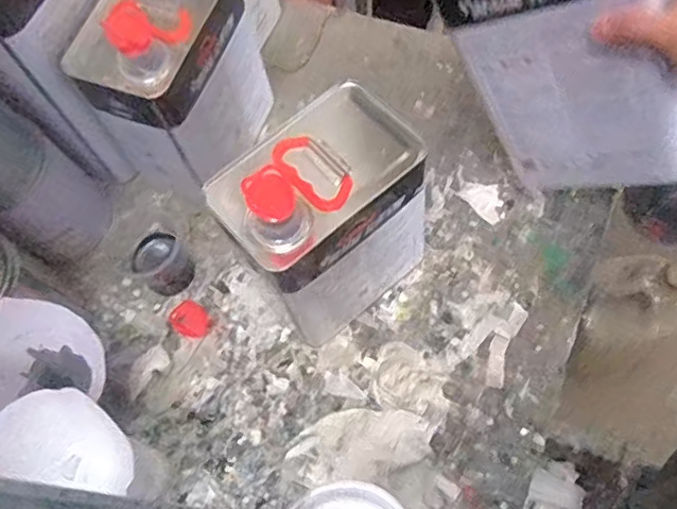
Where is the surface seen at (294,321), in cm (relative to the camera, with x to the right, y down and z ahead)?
(-4.6, 7.2, 64.6)

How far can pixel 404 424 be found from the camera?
1.712 feet

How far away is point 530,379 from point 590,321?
627 mm

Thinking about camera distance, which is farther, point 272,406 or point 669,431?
point 669,431

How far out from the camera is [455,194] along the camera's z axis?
2.257ft

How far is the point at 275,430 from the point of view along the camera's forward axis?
596 millimetres

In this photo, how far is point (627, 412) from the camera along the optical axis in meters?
1.34

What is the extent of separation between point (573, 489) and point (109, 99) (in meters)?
0.65

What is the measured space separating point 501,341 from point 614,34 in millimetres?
294

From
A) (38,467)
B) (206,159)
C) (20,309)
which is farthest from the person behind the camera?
(206,159)

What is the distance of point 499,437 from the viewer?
1.893 ft

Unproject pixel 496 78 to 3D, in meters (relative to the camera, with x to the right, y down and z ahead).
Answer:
(0.138, -0.151, 0.546)

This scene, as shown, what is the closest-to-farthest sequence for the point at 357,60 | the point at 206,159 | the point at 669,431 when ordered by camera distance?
the point at 206,159
the point at 357,60
the point at 669,431

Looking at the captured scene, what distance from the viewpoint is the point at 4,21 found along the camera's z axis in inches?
21.56

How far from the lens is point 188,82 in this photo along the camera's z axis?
0.59 meters

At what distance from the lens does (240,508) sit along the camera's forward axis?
1.856ft

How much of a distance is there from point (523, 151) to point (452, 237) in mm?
121

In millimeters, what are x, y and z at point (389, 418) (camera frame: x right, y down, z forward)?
(47, 148, 535)

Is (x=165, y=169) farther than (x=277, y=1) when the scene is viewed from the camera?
No

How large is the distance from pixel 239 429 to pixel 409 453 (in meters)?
0.18

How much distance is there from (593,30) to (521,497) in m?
0.41

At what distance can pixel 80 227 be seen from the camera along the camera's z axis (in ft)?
2.26

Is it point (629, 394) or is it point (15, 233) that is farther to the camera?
point (629, 394)
